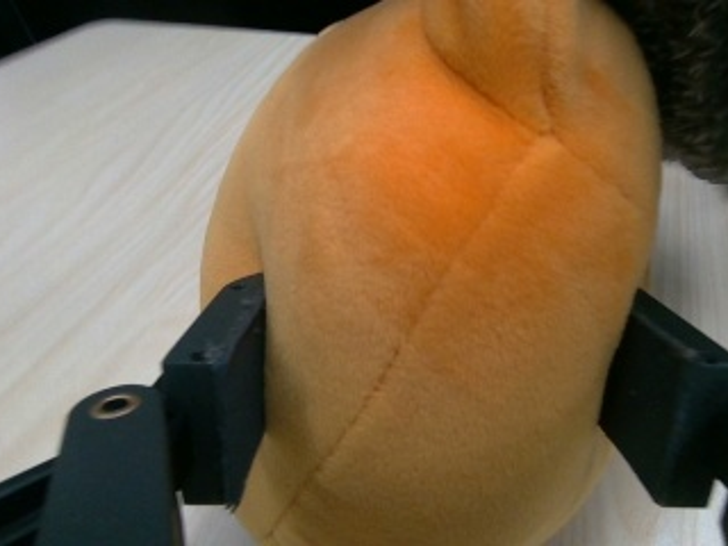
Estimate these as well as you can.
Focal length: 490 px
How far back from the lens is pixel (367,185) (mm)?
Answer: The camera is 69 mm from pixel (367,185).
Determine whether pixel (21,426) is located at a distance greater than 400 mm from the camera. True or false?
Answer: false
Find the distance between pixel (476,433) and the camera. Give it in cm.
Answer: 7 cm.
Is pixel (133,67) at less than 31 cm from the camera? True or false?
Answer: false
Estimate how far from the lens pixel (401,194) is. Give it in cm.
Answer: Roughly 7 cm.
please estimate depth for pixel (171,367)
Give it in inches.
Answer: 3 in from the camera.
